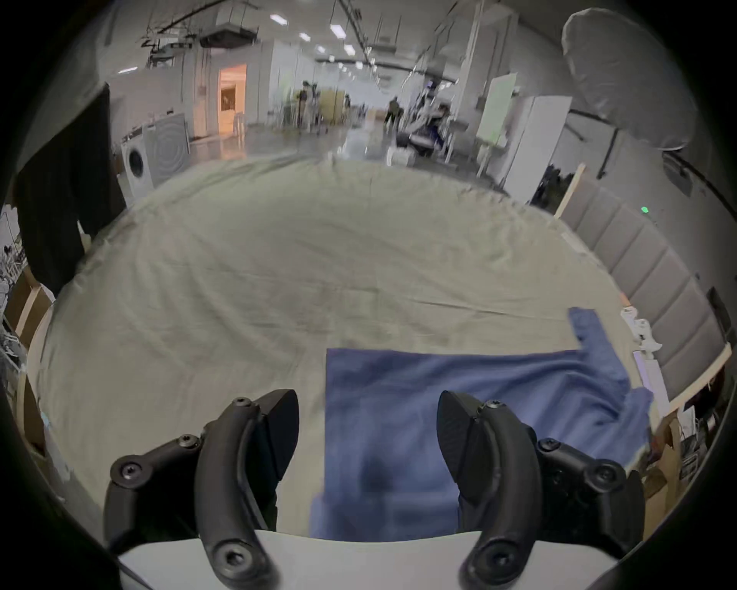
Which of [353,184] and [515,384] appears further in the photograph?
[353,184]

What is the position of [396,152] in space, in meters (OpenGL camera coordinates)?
(0.394, 2.049, -2.679)

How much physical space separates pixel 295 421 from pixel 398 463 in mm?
121

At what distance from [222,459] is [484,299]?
0.38 m

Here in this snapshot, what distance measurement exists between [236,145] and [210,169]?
3.90m

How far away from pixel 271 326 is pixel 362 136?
534.8 cm

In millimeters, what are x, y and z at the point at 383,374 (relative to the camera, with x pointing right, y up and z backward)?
(16, -83, -220)

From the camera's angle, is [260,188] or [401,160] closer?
[260,188]

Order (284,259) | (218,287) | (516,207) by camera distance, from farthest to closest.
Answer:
(516,207) > (284,259) > (218,287)

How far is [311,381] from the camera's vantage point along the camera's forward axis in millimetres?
204

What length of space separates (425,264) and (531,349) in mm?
229

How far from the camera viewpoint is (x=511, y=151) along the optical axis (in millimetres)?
2471

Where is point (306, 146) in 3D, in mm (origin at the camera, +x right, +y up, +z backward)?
(-1018, 2439, -2946)

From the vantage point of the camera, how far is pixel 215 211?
39.6 centimetres

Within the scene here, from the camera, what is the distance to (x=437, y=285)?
331 millimetres

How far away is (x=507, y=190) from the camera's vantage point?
2.66 metres

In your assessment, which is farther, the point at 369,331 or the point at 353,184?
the point at 353,184

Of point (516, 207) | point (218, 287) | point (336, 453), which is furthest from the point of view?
point (516, 207)

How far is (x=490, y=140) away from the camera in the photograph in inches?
106.34

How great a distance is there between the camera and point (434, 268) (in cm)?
36.0

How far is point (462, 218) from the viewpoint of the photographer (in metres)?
0.54

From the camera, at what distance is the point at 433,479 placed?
0.492 ft

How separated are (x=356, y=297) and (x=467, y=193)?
71.6 cm
